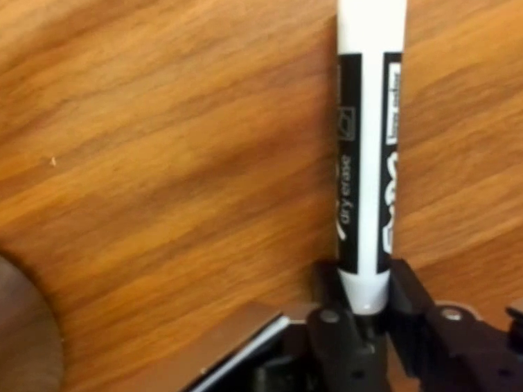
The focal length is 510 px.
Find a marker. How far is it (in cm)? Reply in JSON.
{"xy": [364, 212], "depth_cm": 14.5}
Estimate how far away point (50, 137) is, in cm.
16.5
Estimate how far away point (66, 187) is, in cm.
17.0
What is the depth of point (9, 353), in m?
0.148
